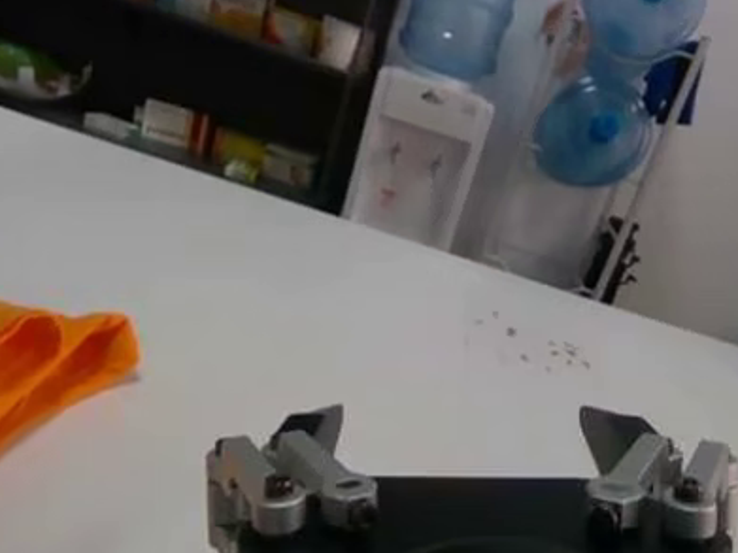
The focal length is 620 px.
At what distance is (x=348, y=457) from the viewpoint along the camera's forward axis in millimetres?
333

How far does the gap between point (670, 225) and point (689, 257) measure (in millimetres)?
130

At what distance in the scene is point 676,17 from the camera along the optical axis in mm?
1282

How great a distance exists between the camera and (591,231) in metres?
1.92

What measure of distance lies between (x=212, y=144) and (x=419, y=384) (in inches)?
65.94

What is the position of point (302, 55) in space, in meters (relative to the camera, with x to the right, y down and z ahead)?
(-0.167, -0.572, 1.620)

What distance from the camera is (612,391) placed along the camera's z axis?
0.48 m

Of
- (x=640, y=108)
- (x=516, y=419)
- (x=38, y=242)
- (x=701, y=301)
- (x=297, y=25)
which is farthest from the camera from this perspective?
(x=701, y=301)

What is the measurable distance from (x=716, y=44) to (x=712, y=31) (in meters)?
0.04

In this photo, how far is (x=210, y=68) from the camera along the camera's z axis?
1.90 m

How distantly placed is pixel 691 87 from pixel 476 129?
1.715ft

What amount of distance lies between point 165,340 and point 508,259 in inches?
67.33

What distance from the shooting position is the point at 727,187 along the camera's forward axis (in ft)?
5.88

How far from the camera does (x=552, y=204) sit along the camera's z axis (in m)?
1.92

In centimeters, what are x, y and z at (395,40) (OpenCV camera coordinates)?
(7.7, -65.7, 171.6)

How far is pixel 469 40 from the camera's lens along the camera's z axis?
1503mm

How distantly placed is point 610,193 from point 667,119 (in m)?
0.43

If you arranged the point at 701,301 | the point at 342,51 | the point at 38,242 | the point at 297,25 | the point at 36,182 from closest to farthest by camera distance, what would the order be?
the point at 38,242 < the point at 36,182 < the point at 342,51 < the point at 297,25 < the point at 701,301

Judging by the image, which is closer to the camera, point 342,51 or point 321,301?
point 321,301

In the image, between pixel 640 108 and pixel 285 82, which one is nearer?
pixel 640 108

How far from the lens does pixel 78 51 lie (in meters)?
1.96

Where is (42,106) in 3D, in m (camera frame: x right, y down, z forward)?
(-0.930, -0.488, 1.867)

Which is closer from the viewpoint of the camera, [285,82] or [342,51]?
[342,51]
